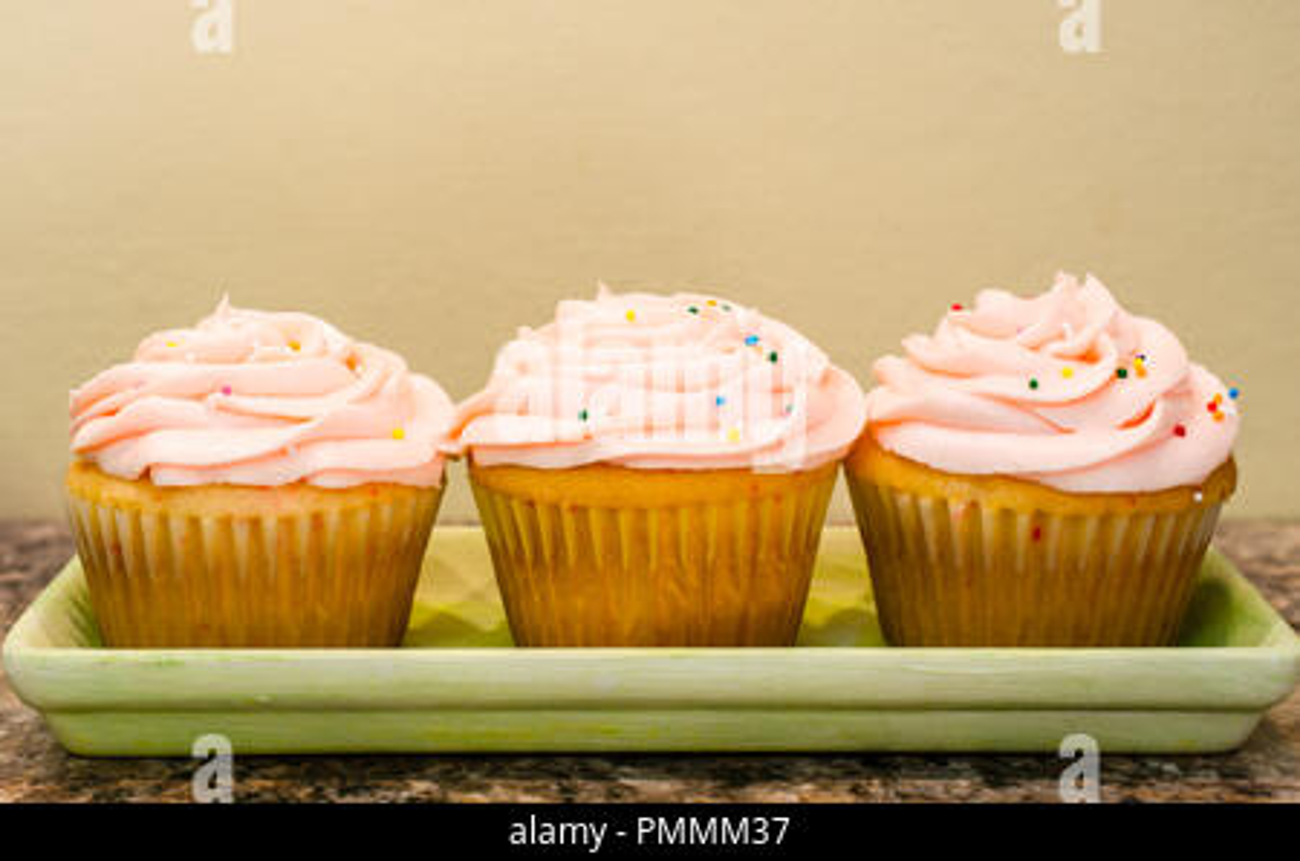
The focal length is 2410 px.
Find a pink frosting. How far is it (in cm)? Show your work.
Position in the image: (663, 391)
Edge pixels: (460, 405), (859, 391)
Apparent span = √((859 − 460)² + (405 − 391)²) = 399 px
Real span ≈ 7.0 cm
Distance from the camera = focal length × real span / apparent span = 2410 × 7.0 / 399 = 42.3 cm
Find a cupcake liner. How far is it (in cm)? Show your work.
Position in the image: (252, 567)
Edge pixels: (85, 570), (420, 564)
Apparent span = √((420 − 85)² + (570 − 564)²) = 335 px
Real span ≈ 5.9 cm
Distance from the camera = focal length × real span / apparent span = 2410 × 5.9 / 335 = 42.4 cm
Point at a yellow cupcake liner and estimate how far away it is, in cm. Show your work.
Position in the image: (1029, 567)
Edge pixels: (871, 564), (1194, 573)
Apparent span = √((1194 − 871)² + (573 − 564)²) = 323 px
Real span ≈ 5.8 cm
Distance from the camera = focal length × real span / apparent span = 2410 × 5.8 / 323 = 43.3 cm
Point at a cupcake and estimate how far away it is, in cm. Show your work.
Position in the image: (657, 472)
Edge pixels: (483, 527), (862, 405)
Apparent span = √((862 − 483)² + (527 − 405)²) = 398 px
Real span ≈ 7.0 cm
Distance from the camera = focal length × real span / apparent span = 2410 × 7.0 / 398 = 42.4 cm
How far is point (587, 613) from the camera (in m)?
0.433
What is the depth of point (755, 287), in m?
0.551
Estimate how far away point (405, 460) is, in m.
0.429
